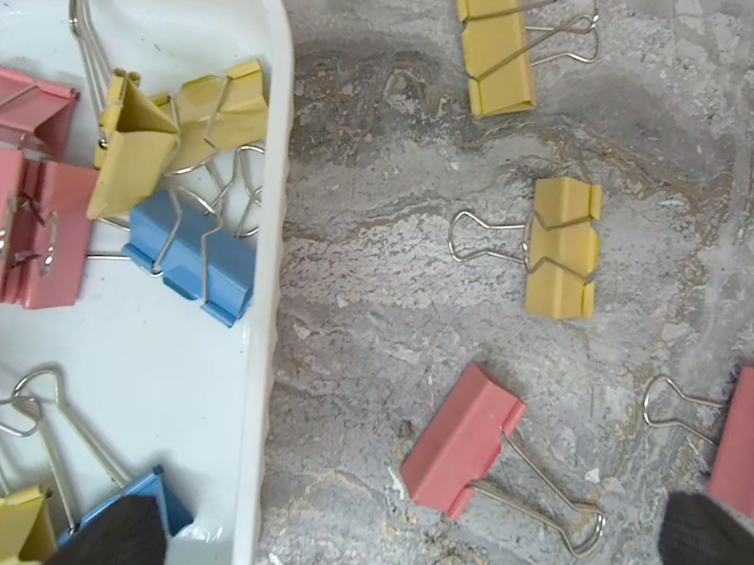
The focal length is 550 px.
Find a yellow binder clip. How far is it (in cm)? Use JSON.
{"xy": [494, 35], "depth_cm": 21.8}
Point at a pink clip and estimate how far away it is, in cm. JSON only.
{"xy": [29, 104], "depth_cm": 20.8}
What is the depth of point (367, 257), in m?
0.227
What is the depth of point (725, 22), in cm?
23.7
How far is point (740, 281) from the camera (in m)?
0.233
